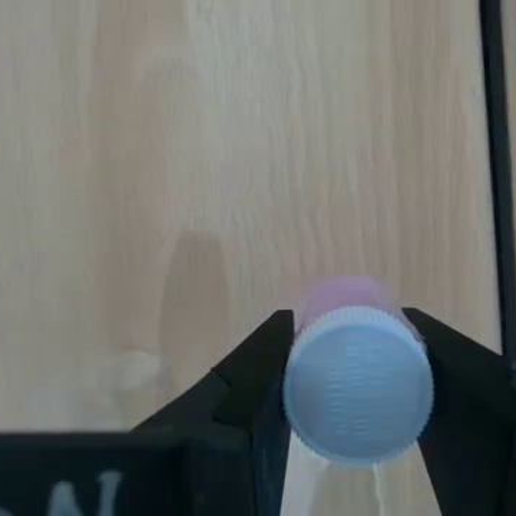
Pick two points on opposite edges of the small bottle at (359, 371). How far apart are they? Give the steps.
Real size ≈ 2.4 cm
Endpoints: (287, 371), (430, 371)
Apparent size = 430 - 287 = 143 px
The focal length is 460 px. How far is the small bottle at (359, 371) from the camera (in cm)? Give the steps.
Depth = focal length · real size / apparent size = 460 · 2.4 / 143 = 7.7 cm
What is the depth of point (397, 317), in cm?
8.2
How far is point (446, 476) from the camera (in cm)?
7.9
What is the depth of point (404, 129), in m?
0.15
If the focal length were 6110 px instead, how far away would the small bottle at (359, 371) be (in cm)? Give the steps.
Depth = focal length · real size / apparent size = 6110 · 2.4 / 143 = 102.5 cm
